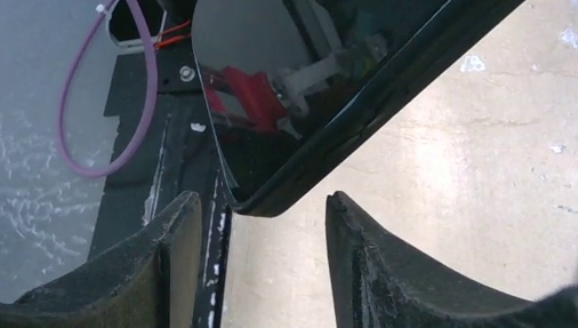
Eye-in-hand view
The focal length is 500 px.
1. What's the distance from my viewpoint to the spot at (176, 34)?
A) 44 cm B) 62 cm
A
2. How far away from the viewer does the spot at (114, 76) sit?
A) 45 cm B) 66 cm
A
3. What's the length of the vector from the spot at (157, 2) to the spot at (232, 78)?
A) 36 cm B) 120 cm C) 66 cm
A
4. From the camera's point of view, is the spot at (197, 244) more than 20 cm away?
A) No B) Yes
A
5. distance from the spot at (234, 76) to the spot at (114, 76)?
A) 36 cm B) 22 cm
A
